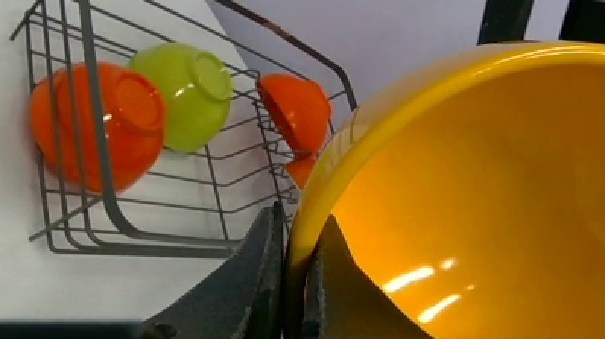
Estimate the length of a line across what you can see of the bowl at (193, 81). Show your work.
True size ≈ 9.7 cm
Edges: (167, 43), (209, 139)
Size in pixels = √((209 − 167)² + (139 − 43)²) = 105 px
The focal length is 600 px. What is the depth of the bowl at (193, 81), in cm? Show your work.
Distance = focal length × true size / size in pixels = 600 × 9.7 / 105 = 55.4 cm
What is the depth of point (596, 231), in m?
0.169
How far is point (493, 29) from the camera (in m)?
0.270
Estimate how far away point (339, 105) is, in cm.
78.8
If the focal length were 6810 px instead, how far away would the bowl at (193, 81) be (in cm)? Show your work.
Distance = focal length × true size / size in pixels = 6810 × 9.7 / 105 = 629.1 cm
